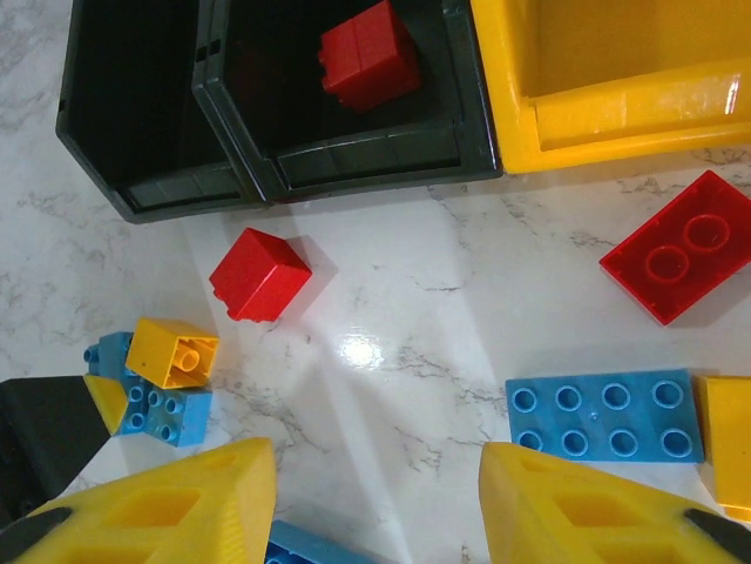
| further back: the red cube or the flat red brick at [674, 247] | The red cube. |
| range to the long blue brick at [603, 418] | 167 mm. |
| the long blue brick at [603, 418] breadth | 31 mm. |
